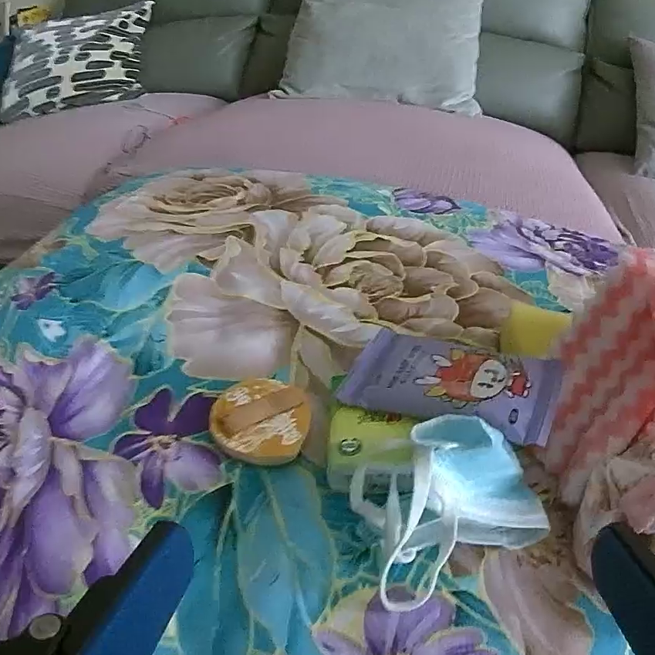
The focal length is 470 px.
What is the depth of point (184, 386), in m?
0.252
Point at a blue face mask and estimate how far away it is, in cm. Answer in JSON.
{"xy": [472, 481], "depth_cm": 19.2}
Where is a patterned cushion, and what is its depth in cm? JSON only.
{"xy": [75, 56], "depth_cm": 71.9}
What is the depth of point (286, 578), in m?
0.186
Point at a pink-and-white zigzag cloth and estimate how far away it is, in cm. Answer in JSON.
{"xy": [654, 362], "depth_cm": 20.3}
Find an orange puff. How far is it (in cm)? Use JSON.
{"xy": [259, 412], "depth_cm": 22.9}
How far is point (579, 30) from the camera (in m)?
0.829
